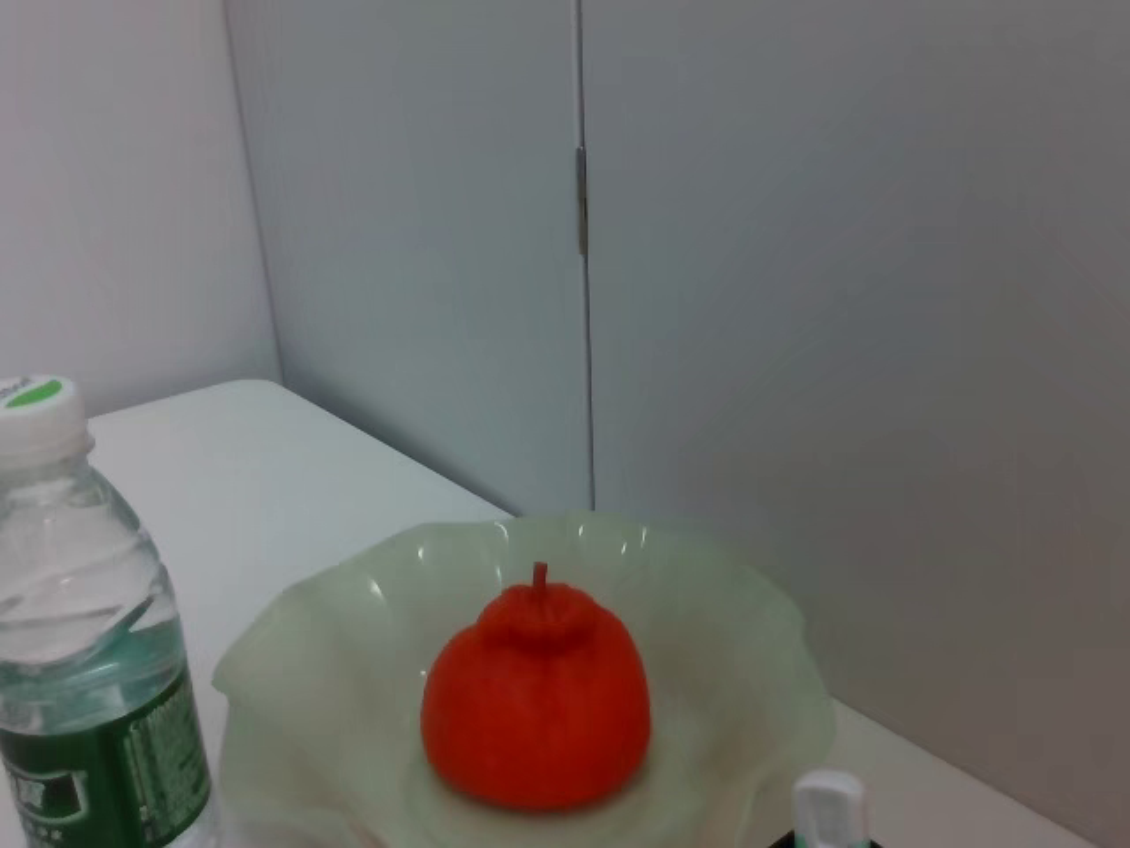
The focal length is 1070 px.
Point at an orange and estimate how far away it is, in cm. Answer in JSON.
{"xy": [534, 695], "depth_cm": 37.9}
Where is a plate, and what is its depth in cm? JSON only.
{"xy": [777, 659], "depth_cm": 40.1}
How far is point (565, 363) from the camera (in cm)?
53.2
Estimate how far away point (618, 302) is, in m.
0.485
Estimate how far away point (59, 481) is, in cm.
30.8
